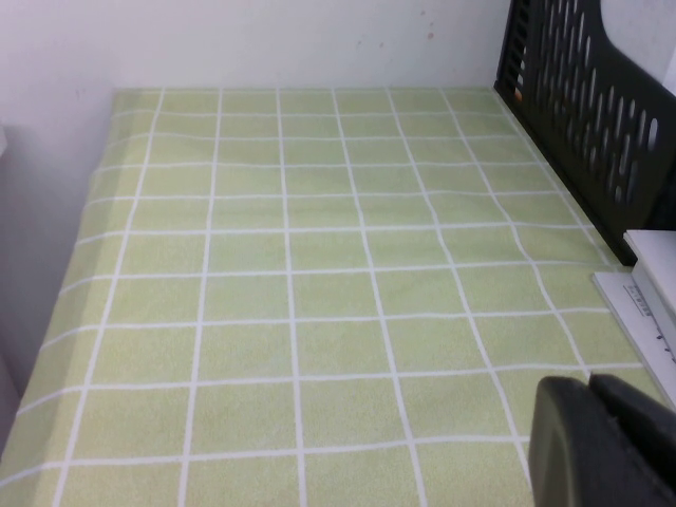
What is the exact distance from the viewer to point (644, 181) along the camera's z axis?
0.380 meters

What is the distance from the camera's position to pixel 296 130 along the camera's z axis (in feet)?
1.739

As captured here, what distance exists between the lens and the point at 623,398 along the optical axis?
0.102 meters

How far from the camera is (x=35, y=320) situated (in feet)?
2.353

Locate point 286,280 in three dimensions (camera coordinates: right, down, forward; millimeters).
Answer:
(-31, 12, 375)

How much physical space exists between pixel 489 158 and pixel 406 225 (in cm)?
12.1

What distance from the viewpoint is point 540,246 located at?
41.2 centimetres

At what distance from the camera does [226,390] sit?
0.308m

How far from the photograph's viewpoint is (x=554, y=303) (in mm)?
369

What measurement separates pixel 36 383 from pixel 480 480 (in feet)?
0.706

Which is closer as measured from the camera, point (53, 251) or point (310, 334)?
point (310, 334)

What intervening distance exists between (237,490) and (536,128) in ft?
1.274

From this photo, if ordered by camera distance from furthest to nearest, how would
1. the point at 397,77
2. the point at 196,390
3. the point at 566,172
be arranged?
1. the point at 397,77
2. the point at 566,172
3. the point at 196,390

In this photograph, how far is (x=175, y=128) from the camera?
0.520 meters

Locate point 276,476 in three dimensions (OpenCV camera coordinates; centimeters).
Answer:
(-2.7, 9.2, 27.2)

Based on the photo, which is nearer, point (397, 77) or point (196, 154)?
point (196, 154)

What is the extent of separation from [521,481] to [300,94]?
41.0cm

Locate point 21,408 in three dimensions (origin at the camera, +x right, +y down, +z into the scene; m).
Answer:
(-0.153, 0.071, 0.311)

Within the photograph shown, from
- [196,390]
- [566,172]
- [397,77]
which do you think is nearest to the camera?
[196,390]

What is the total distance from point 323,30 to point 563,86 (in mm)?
211

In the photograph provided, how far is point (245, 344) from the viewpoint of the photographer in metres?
0.333

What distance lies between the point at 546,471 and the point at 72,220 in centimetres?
62.0

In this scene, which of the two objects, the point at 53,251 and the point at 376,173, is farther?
the point at 53,251
